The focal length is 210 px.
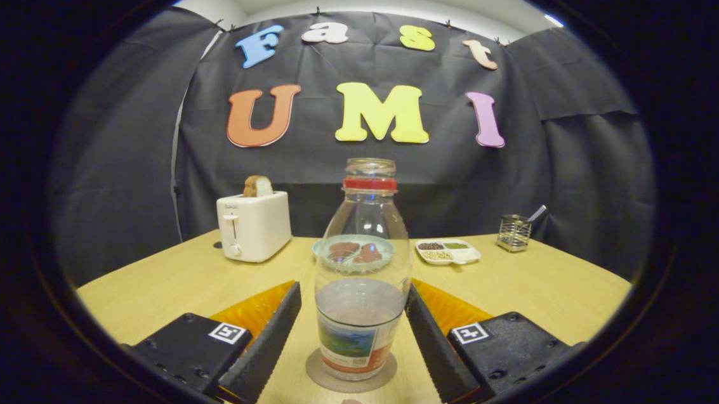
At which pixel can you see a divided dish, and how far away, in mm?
[448,252], 460 mm

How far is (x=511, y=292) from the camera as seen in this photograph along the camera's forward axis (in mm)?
258

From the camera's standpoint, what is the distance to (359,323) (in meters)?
0.10

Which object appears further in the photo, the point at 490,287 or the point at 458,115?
the point at 458,115

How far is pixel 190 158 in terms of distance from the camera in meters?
0.68

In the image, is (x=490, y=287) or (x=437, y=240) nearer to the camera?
(x=490, y=287)

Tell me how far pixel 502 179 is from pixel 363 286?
2.964 ft

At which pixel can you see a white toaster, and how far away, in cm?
(254, 224), 40.7 cm

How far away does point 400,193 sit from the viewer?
71.7 centimetres

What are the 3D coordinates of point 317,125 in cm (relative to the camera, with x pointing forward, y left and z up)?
(70.3, 15.0, 31.9)

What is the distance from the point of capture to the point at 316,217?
27.79 inches

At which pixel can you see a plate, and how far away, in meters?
(353, 251), 0.108 meters

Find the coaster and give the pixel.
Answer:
(352,385)

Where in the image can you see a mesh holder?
(513,232)

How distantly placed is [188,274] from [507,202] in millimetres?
1125

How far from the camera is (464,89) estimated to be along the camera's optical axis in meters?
0.73

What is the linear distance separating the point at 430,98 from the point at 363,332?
897mm

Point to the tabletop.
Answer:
(162,286)

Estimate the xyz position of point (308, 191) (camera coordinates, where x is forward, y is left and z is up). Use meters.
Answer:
(0.702, 0.177, 0.041)

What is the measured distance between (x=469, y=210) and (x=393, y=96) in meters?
0.60

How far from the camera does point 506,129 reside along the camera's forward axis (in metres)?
0.73

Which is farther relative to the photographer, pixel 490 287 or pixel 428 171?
pixel 428 171

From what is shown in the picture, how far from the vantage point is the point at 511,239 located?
0.47 meters
